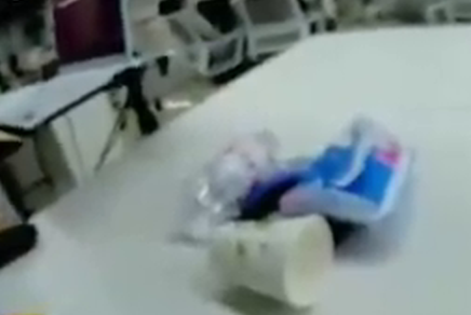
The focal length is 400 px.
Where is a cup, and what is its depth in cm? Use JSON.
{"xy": [276, 258], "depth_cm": 27.5}
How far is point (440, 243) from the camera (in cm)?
32.2
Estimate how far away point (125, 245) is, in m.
0.434
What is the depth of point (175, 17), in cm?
302.2
